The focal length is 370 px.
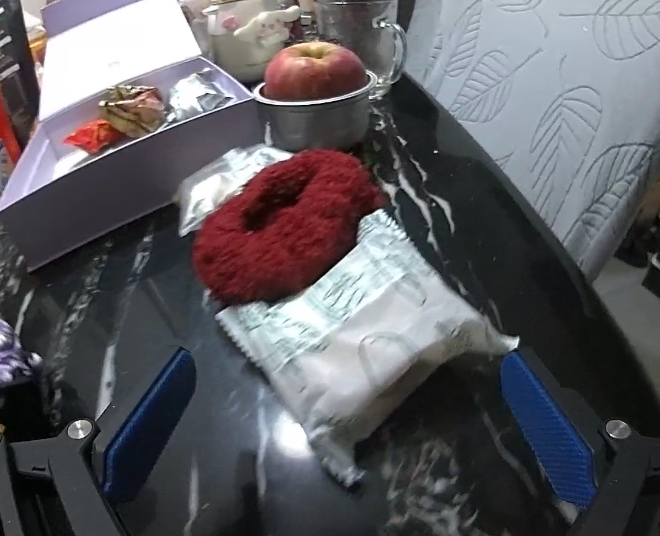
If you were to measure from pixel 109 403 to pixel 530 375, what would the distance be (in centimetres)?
18.2

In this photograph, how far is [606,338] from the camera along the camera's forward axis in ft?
0.49

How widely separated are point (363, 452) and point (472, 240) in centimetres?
13.6

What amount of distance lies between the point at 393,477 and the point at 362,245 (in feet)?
0.30

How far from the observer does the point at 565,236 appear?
0.30 metres

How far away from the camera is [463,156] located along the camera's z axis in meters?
0.28

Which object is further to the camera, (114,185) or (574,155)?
(574,155)

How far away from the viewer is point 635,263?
106.2 centimetres

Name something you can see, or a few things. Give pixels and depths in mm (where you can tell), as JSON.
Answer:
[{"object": "metal cup", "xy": [314, 122], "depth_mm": 247}, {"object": "red fuzzy ring", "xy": [284, 225]}, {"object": "white packet", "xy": [374, 340], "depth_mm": 111}, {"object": "apple", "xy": [314, 71], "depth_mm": 229}, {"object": "clear bag", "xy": [217, 183]}]

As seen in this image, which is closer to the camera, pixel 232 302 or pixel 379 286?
pixel 379 286

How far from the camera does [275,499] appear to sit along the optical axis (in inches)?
4.88

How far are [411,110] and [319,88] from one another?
0.14 meters

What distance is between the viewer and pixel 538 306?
172mm

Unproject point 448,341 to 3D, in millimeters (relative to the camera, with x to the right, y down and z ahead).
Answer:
(37, 23, 111)

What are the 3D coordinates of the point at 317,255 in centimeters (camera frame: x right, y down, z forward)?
(-0.5, -0.5, 16.0)

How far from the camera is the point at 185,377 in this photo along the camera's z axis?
0.345ft

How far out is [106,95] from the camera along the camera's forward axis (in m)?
0.35

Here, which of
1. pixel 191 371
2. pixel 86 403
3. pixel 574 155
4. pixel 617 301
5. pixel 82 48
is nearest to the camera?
pixel 191 371
